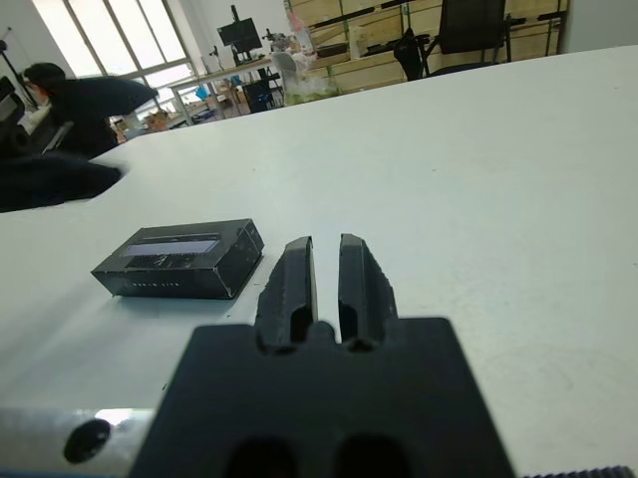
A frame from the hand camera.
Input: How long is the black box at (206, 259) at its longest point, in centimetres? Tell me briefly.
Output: Somewhere around 12 centimeters.
